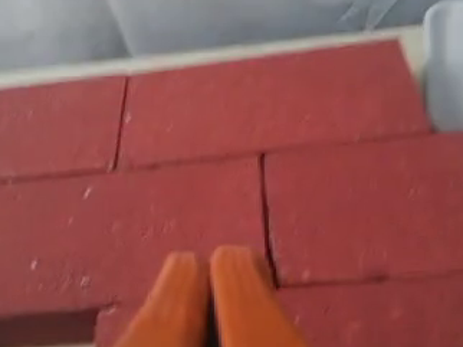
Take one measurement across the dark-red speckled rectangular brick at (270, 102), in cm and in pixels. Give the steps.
Physical size ≈ 23.7 cm
Endpoints: (124, 119), (416, 86)
Apparent size = √((416 - 124)² + (119 - 86)²) = 294 px
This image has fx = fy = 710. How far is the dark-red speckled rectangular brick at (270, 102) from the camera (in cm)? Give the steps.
Depth = focal length · physical size / apparent size = 710 · 23.7 / 294 = 57.2 cm
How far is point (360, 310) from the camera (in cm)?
42.1
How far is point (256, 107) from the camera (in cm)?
57.2
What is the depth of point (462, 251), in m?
0.440
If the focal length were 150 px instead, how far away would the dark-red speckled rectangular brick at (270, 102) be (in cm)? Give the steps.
Depth = focal length · physical size / apparent size = 150 · 23.7 / 294 = 12.1 cm
